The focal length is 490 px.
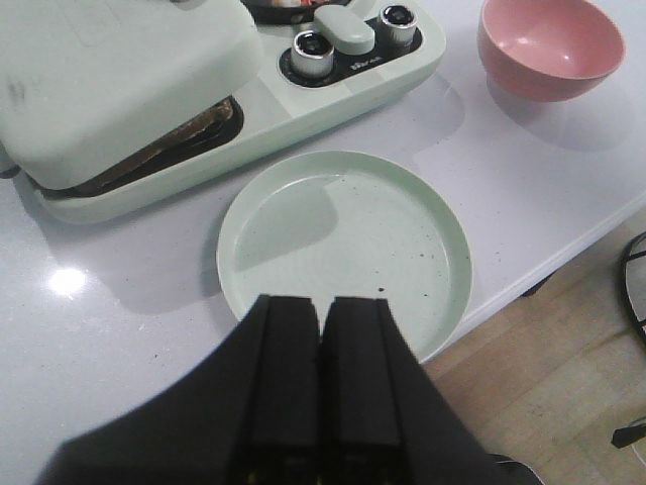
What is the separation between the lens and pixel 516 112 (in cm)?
48.1

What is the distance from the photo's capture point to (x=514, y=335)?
1226mm

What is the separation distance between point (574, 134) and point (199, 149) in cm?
34.9

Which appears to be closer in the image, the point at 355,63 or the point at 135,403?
the point at 135,403

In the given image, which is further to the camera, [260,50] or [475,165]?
[475,165]

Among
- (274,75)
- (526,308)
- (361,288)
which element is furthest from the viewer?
(526,308)

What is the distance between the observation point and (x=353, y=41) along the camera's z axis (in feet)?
1.167

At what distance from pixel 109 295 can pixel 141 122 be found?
0.420ft

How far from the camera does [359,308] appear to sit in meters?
0.108

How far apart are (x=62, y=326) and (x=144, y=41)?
19.2 cm

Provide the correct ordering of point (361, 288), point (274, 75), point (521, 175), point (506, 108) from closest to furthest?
point (361, 288)
point (274, 75)
point (521, 175)
point (506, 108)

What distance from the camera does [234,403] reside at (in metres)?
0.075

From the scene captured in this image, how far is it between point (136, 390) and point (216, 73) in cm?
20.3

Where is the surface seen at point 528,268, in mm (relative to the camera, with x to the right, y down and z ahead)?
(160, 38, 389)

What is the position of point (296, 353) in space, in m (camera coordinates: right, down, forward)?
(-0.005, 0.025, 0.093)

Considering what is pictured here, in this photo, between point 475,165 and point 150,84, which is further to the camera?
point 475,165

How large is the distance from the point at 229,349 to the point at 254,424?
0.70 inches

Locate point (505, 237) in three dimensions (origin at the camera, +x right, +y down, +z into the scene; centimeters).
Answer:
(14.7, 1.5, 40.2)

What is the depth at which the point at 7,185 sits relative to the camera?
38.2 cm

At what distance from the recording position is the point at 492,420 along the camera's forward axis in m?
1.114

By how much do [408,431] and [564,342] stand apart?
1326 mm

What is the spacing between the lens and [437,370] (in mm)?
1161

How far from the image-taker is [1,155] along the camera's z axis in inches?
11.60
